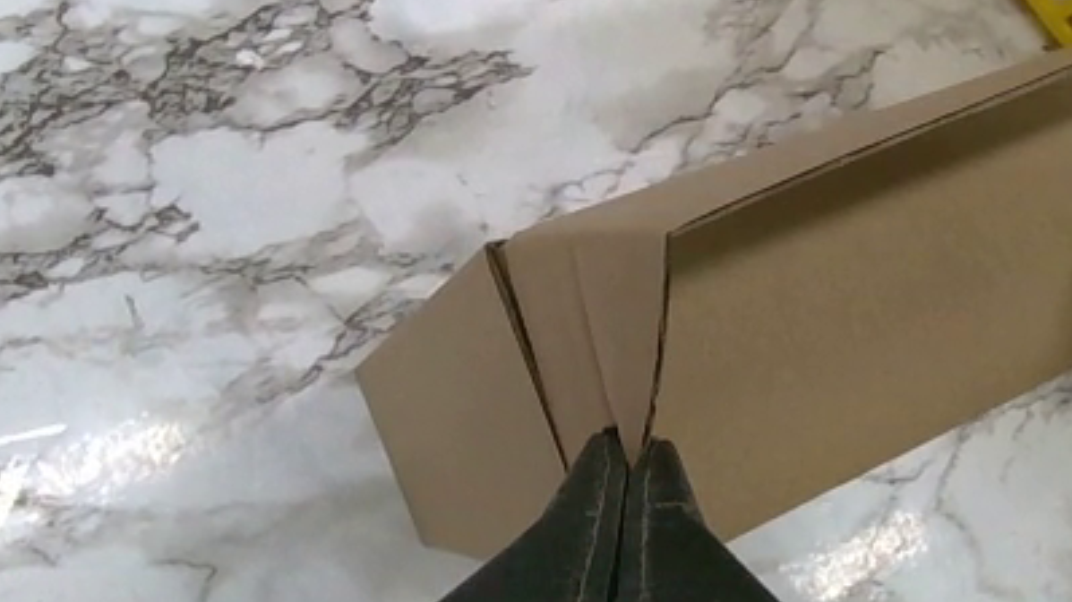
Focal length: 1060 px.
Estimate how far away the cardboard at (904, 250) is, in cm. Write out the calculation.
Physical size ≈ 6.1 cm
Edges: (858, 116), (963, 418)
Size in the image = √((963 - 858)² + (418 - 116)²) = 320 px
Distance from the camera = focal length × physical size / size in the image = 1060 × 6.1 / 320 = 20.2 cm
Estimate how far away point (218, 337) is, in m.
0.318
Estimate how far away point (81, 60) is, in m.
0.314
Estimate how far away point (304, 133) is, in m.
0.337
